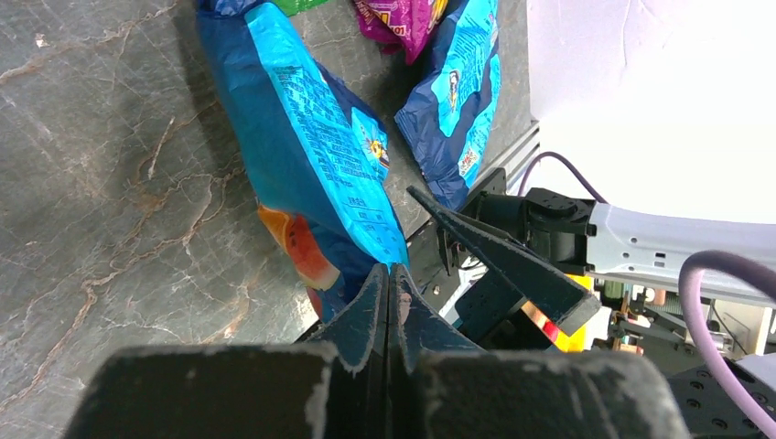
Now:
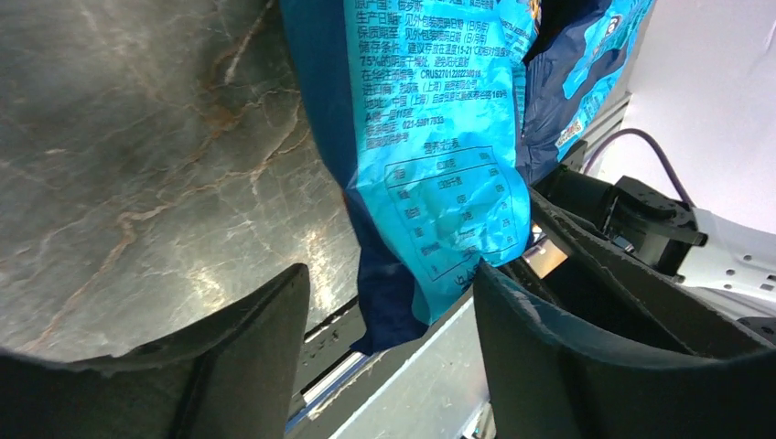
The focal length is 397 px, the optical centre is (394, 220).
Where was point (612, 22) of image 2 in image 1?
[452, 75]
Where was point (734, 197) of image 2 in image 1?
[651, 185]
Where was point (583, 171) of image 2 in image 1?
[516, 194]
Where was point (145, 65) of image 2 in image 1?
[88, 176]
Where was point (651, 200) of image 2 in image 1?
[553, 203]
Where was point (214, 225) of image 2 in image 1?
[159, 282]
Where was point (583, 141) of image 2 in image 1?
[500, 168]
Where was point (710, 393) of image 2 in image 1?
on the gripper
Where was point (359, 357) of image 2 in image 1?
hidden
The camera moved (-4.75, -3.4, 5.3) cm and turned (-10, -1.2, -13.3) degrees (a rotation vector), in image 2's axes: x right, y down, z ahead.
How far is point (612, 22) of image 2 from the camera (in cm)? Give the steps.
Match in image 1: (452, 75)
Lens distortion: small
Corrected for the turn = (452, 75) rotated by (10, 1.2, 13.3) degrees = (509, 11)
Shift in x = 509 - 612 = -103 px
Pixels from centre = 509 - 394 = 115 px
Depth = (focal length * move right - pixels from centre * move ahead) / shift = (397 * (-4.75) - 115 * 5.3) / (-103) = (-1885.75 - 609.5) / (-103) = -2495.25 / (-103) = 24.2 cm
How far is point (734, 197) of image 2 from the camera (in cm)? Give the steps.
Match in image 1: (651, 185)
Lens distortion: small
Corrected for the turn = (651, 185) rotated by (10, 1.2, 13.3) degrees = (677, 177)
Shift in x = 677 - 734 = -57 px
Pixels from centre = 677 - 394 = 283 px
Depth = (focal length * move right - pixels from centre * move ahead) / shift = (397 * (-4.75) - 283 * 5.3) / (-57) = (-1885.75 - 1499.9) / (-57) = -3385.65 / (-57) = 59.4 cm
